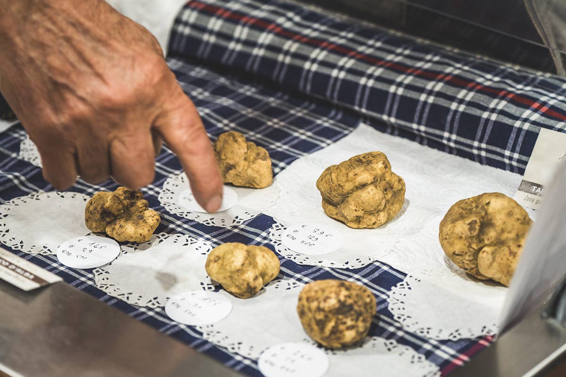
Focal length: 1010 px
### Estimate the camera's range to the round paper price tag at (198, 307). I need it in centimeters. Digits only.
75.3

### Tell me the distance from the camera to the round truffle at (485, 235). I need it in centimeters. Digits only.
75.0

### How far apart are the round paper price tag at (198, 307) and the round truffle at (485, 235) in real space, point to point in centimeters? Digits only.
22.1

### Distance of the spot at pixel (172, 246) from the lens in centimeters? Digits only.
82.6

### Find the depth of the spot at pixel (248, 259). I need it in centimeters. Digits only.
75.2

### Are the camera and the spot at pixel (354, 200) more than 46 centimeters apart? Write 1 for yes and 0 for no.
1

### distance camera the spot at pixel (107, 277)
I need it in centimeters. Digits only.
79.1

### What is the true 3D distance from the spot at pixel (107, 277) to the spot at pixel (248, 259) in centimeters? Digits only.
12.0

